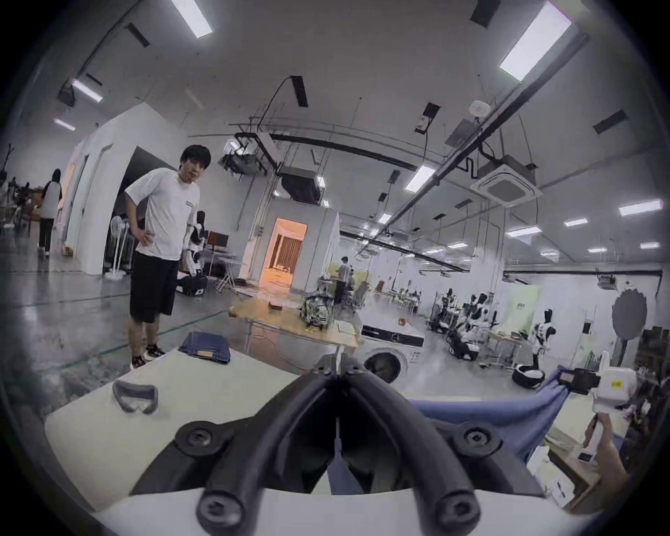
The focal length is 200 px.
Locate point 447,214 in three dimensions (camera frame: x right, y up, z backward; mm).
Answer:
(5280, 2560, -8207)

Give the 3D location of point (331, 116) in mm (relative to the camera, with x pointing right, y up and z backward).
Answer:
(-105, 4223, -4465)

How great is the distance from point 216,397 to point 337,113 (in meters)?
6.021

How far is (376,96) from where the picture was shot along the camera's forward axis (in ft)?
11.159

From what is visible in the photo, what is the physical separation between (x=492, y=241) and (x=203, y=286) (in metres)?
8.462

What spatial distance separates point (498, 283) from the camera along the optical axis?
17.753 ft

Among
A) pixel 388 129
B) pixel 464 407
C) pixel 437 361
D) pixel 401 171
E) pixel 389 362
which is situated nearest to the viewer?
pixel 464 407

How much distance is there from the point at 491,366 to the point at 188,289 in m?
6.414

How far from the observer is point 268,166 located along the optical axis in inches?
220.78

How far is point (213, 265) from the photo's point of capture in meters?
4.726

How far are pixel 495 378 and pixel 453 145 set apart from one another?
5.628 m

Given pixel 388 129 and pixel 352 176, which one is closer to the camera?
pixel 388 129

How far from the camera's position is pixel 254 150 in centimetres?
488.9

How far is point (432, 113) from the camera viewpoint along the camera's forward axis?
3364mm

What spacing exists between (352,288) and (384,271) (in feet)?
6.483

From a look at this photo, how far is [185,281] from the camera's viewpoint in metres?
2.821

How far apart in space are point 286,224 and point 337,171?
3.268 metres

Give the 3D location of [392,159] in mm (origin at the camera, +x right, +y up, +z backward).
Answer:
(1195, 2271, -3648)

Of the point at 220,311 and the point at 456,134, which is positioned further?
the point at 456,134

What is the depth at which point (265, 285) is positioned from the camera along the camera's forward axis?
6209 millimetres

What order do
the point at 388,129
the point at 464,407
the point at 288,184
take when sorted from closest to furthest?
the point at 464,407 → the point at 388,129 → the point at 288,184

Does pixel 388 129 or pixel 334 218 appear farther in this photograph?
pixel 334 218

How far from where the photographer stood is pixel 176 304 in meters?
2.425
